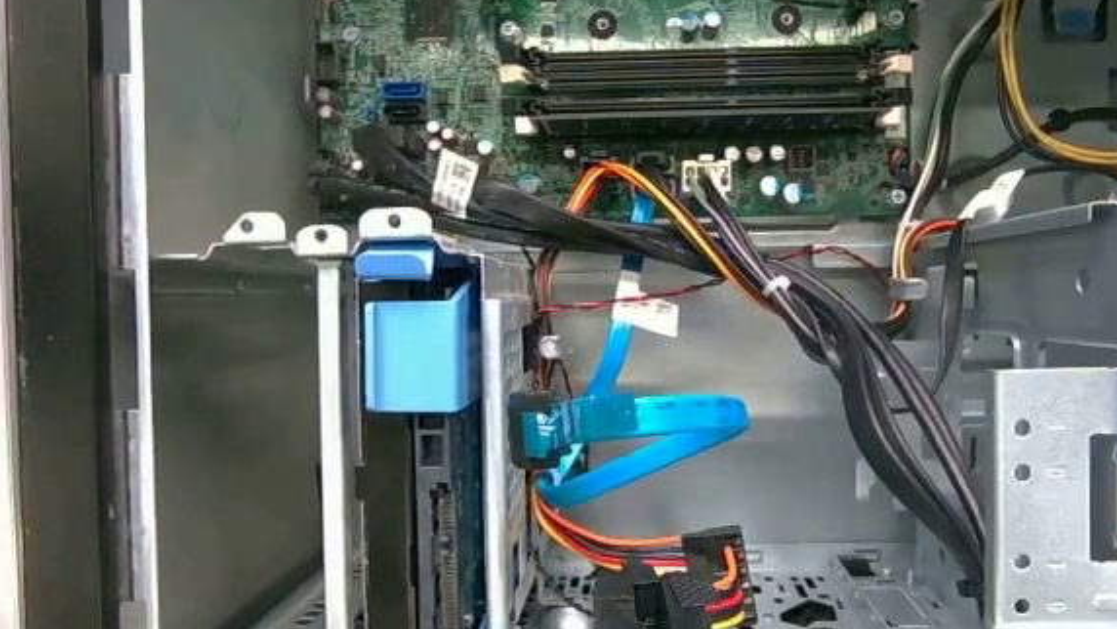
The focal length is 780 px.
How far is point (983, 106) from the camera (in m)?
0.317
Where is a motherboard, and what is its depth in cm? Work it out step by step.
Location: (549, 2)
Opposite edges: (319, 15), (912, 29)
Size in pixels = sqrt((912 - 319)^2 + (29 - 15)^2) = 593 px
Real size: about 24.4 cm
Distance from the camera = focal length * real size / size in pixels = 780 * 24.4 / 593 = 32.1 cm
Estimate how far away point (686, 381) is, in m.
0.337
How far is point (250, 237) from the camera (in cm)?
18.3
